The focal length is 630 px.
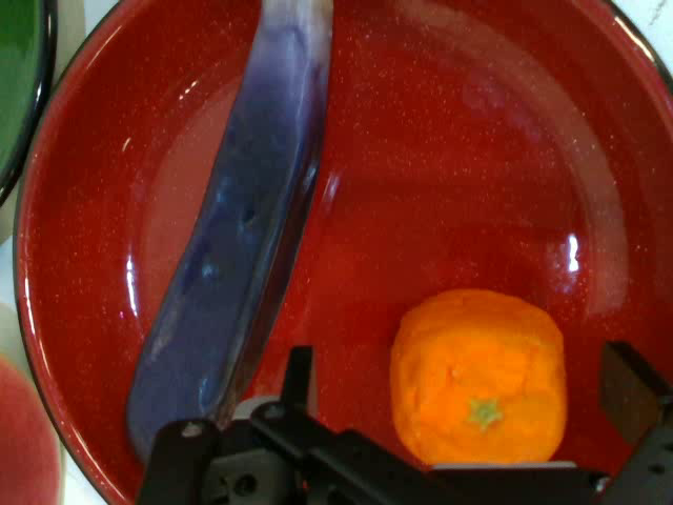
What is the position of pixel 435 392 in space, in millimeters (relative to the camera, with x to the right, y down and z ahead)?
(30, 43, 192)

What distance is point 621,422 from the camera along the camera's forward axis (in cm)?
15.6

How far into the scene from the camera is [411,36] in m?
0.238

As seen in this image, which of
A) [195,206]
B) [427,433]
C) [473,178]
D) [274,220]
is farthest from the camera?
[195,206]

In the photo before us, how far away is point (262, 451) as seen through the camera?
12.1 cm

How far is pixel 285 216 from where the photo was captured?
8.54 inches

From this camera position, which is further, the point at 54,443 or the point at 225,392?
the point at 54,443

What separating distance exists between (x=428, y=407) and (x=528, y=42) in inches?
5.07

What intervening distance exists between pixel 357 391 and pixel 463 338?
0.236 ft

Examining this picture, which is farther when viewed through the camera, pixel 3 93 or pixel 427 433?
pixel 3 93

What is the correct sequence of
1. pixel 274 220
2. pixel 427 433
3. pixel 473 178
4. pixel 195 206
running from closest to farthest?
pixel 427 433, pixel 274 220, pixel 473 178, pixel 195 206

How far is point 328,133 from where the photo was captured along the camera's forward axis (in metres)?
0.247

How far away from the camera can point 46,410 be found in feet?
0.798

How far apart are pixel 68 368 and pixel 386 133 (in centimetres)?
15.3

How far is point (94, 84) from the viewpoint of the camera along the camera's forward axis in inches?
9.37

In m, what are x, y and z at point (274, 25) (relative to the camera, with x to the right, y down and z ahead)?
(-0.020, -0.073, 0.206)

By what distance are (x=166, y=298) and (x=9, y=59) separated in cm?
13.4

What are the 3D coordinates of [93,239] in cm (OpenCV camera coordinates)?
(-9.9, -0.5, 25.9)

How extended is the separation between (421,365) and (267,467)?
8.4cm

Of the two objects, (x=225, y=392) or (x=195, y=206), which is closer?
(x=225, y=392)

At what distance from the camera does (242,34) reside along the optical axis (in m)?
0.248

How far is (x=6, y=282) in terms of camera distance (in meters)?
0.283

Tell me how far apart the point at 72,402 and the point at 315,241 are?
0.366 ft
